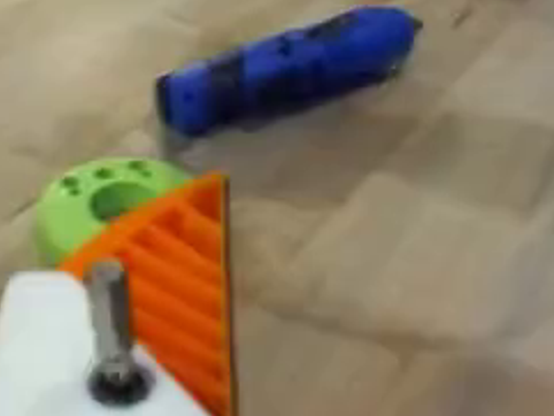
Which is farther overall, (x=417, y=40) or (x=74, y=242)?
(x=417, y=40)

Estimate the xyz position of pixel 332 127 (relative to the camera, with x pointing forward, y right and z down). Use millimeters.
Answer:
(539, 35, -52)

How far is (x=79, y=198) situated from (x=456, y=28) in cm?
37.6

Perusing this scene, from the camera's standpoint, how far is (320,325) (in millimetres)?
399

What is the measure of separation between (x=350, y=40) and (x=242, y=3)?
0.15 meters

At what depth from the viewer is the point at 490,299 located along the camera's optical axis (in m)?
0.43

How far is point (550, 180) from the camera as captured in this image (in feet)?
1.69

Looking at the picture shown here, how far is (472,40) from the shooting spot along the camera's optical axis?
2.165 ft

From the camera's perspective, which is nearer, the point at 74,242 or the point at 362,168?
the point at 74,242

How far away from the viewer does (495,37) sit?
66.8cm

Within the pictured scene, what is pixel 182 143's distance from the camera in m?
0.51

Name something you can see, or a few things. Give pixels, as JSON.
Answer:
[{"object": "screw", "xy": [111, 334]}]

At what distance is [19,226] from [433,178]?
241 mm

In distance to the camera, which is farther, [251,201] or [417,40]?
[417,40]

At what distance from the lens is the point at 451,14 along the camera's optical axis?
0.69m

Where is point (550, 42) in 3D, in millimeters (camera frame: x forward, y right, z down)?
(670, 214, -131)

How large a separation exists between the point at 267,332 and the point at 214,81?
6.92 inches

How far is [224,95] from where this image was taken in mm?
506
